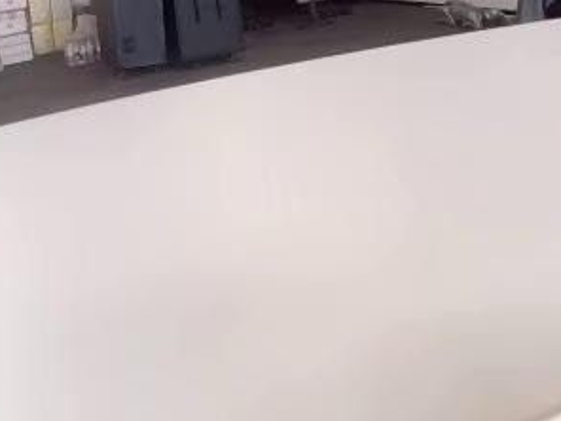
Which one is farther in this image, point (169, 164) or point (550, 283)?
point (169, 164)

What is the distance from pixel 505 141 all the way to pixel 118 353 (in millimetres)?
224

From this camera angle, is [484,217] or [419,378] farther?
[484,217]

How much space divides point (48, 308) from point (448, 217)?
151 mm

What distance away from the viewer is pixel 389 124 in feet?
1.40

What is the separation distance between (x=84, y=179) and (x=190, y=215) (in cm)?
9.8

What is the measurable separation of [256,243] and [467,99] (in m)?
0.22

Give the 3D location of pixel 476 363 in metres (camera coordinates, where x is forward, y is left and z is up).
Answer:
(0.201, -0.051, -0.040)

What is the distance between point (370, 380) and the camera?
0.665 feet

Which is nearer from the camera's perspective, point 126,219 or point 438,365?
point 438,365

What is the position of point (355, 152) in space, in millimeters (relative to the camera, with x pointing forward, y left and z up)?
(388, -36, 28)

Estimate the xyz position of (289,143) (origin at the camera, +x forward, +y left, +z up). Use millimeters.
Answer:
(417, -4, 35)

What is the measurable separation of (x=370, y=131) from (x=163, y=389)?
23.9 cm

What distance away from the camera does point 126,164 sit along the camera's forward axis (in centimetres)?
42.0

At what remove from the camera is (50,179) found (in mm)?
414

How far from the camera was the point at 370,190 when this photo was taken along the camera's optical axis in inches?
13.11

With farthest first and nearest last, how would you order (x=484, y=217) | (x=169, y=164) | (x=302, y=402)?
(x=169, y=164) → (x=484, y=217) → (x=302, y=402)

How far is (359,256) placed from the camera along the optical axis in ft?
0.90

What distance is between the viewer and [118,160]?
0.43 metres

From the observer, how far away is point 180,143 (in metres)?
0.45

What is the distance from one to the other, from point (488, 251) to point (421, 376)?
0.07m

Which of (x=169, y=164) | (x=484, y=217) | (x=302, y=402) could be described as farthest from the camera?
(x=169, y=164)

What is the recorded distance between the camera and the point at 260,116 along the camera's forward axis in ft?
1.57
